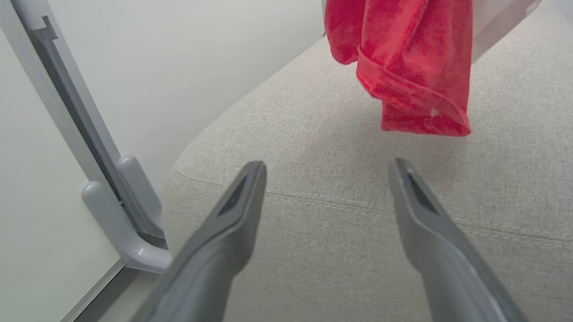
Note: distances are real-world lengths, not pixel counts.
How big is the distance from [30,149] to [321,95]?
17.06 inches

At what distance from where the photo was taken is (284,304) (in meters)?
0.359

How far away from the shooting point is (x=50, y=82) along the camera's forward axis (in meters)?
0.543

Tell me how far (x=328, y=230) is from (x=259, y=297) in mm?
135

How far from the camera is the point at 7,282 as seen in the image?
0.515m

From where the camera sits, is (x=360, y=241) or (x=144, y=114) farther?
(x=144, y=114)

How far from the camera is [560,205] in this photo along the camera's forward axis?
219 mm

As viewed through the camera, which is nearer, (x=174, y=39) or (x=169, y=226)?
(x=169, y=226)

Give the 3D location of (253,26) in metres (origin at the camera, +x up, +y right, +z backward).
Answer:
(0.391, -0.093, -0.966)

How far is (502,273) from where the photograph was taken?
227mm

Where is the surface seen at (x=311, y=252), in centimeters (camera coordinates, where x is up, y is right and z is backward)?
(-8.3, 2.4, -30.7)

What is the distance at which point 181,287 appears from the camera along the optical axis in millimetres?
68

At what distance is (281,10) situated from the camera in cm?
108.9

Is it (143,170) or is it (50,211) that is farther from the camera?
(143,170)

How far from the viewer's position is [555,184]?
0.229m

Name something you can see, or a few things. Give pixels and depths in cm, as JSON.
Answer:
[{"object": "seat", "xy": [546, 182], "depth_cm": 23.2}]

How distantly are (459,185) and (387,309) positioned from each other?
0.126 metres

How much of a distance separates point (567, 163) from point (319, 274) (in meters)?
0.231
